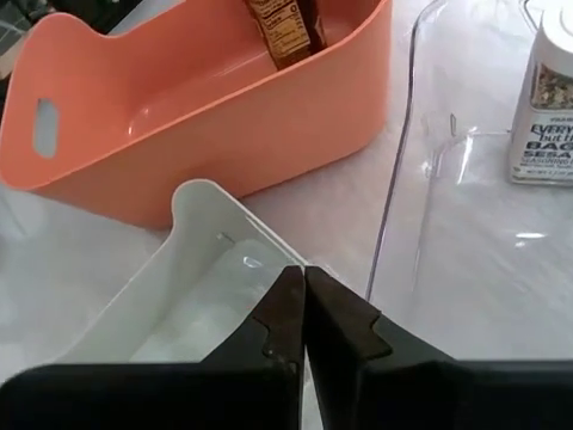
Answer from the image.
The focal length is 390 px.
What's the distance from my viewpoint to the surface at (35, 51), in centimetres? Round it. I'd say 31cm.
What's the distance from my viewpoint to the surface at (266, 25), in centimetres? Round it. I'd say 30cm.
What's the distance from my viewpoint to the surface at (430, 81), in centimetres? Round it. I'd say 30cm.
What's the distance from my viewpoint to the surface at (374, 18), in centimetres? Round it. I'd say 18cm.
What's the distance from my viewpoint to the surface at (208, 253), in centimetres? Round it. I'd say 29cm.
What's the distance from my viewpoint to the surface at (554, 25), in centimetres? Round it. I'd say 16cm.
